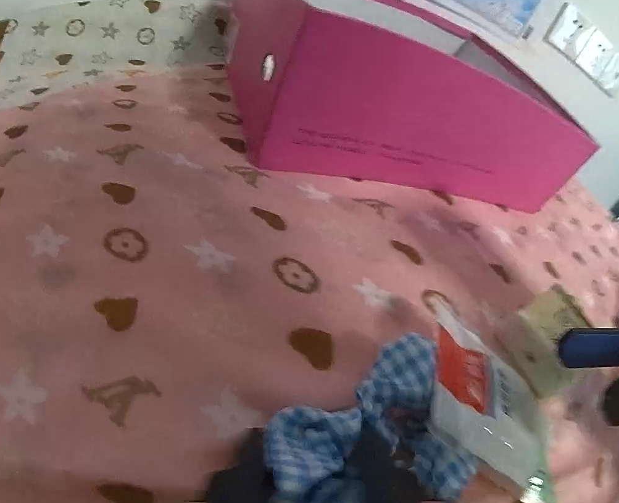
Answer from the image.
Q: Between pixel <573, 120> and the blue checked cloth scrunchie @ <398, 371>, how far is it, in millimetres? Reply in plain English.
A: Roughly 334 mm.
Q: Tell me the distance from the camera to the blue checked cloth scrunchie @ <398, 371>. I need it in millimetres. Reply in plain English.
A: About 128 mm.
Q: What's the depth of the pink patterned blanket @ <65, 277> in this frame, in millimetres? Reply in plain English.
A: I'd estimate 141 mm.
